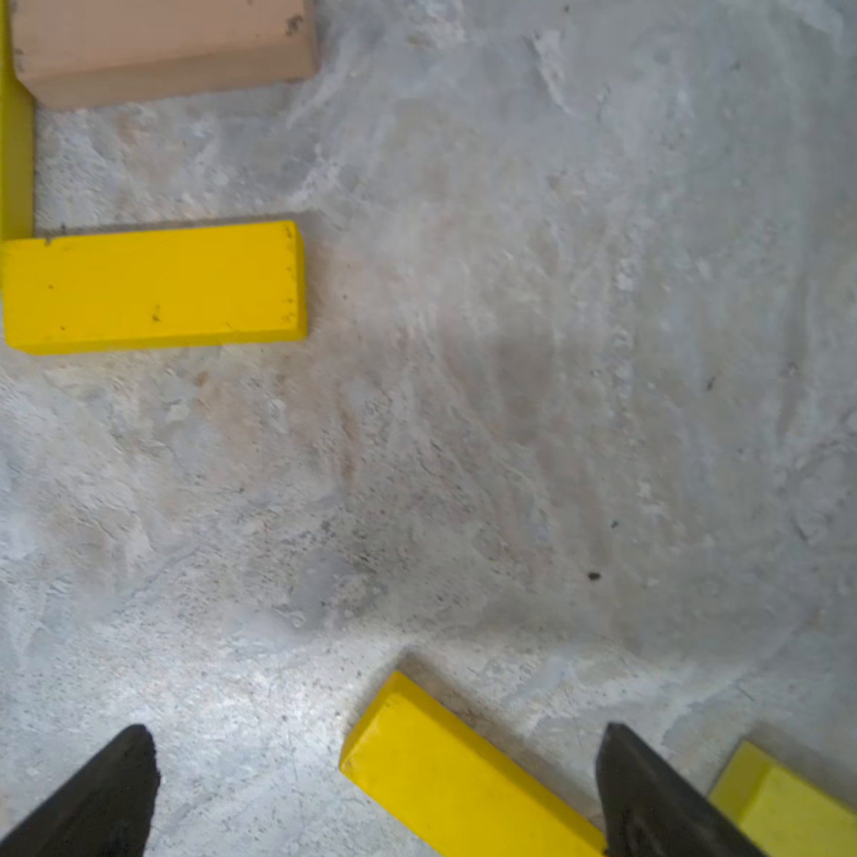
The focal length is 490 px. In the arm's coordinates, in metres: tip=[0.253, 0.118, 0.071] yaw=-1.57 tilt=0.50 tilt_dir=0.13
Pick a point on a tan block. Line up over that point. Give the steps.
Tan block: pixel (99, 53)
Spot straight below the gripper: (385, 641)
Gap right in the picture ≈ -0.085 m
Gap up in the picture ≈ 0.167 m
Picture right, in the arm's axes = (cos(yaw), sin(yaw)) = (cos(-1.57), sin(-1.57)) = (0.001, -1.000)
Picture up, in the arm's axes = (-sin(yaw), cos(yaw)) = (1.000, 0.001)
Move = gap right × picture right + gap up × picture up = -0.085 × (0.001, -1.000) + 0.167 × (1.000, 0.001) = (0.167, 0.085) m
New position = tip + move = (0.253, 0.118) + (0.167, 0.085) = (0.420, 0.203) m
Length of the move = √(0.167² + 0.085²) = 0.187 m
Lined up before the move (within 0.02 m)? 0.187 ≥ 0.02, so no
